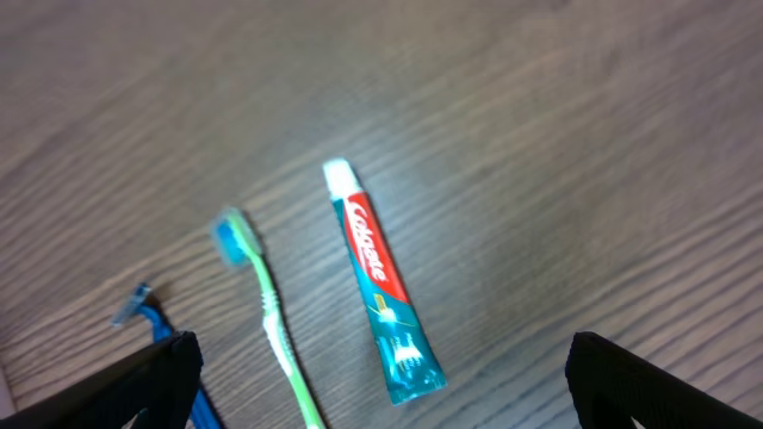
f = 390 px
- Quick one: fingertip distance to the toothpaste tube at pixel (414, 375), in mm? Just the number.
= 142
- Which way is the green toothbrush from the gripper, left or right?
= left
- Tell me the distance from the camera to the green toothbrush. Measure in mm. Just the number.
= 239
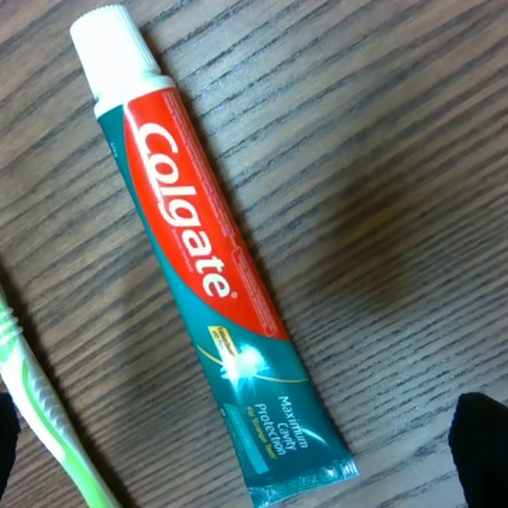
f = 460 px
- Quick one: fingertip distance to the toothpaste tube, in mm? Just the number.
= 52
